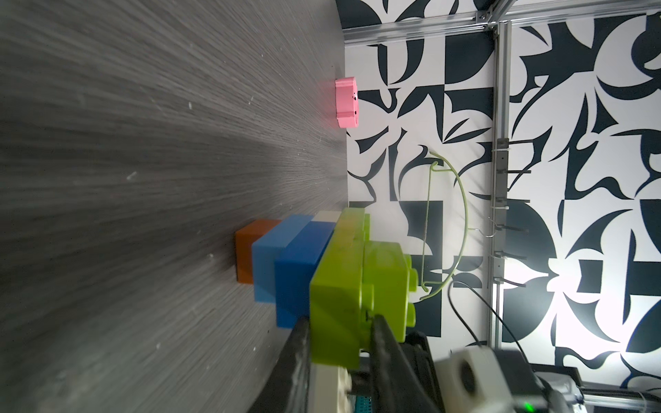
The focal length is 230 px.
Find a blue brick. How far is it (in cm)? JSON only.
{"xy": [297, 263], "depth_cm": 10.6}
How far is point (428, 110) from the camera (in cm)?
69.5
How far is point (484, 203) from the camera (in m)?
0.690
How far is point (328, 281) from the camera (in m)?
0.082
